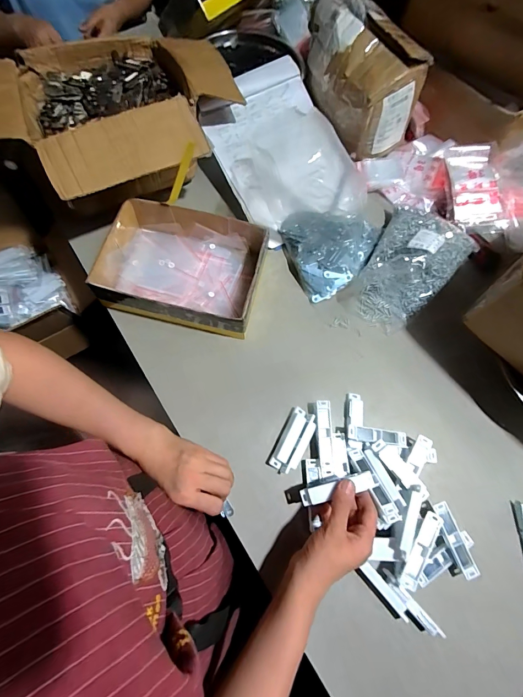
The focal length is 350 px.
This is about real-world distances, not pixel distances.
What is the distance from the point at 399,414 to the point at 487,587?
0.794ft

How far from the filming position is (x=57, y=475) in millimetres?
247

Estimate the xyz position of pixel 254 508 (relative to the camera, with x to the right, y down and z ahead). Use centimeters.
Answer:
(-1.1, 22.9, 49.8)

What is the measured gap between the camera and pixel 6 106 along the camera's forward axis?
0.497 metres

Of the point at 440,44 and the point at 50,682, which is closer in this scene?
the point at 50,682

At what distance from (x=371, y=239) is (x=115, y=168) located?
42.7 cm

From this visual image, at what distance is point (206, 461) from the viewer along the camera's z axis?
45.0 centimetres

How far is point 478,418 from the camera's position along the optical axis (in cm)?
56.1

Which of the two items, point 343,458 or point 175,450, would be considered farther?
point 343,458

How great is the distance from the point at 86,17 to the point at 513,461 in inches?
50.58

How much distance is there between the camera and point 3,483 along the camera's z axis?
21.6 cm

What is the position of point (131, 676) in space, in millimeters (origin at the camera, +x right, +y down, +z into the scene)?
(-71, 180, 188)

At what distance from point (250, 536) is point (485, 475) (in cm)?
35.5

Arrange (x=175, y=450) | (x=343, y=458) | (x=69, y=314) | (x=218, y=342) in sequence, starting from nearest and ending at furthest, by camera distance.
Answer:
(x=175, y=450), (x=343, y=458), (x=218, y=342), (x=69, y=314)

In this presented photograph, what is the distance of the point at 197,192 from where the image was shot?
68.9 centimetres

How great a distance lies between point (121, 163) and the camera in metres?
0.496

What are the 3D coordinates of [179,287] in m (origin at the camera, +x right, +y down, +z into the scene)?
(-0.138, -0.103, 0.579)

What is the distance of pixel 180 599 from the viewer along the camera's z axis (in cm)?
34.2

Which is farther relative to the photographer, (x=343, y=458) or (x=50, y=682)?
(x=343, y=458)

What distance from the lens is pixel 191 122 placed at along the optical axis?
0.532m

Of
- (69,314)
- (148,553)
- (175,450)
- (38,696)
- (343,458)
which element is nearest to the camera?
(38,696)

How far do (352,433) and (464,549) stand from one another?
7.97 inches

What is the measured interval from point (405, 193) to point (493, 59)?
23.4 cm
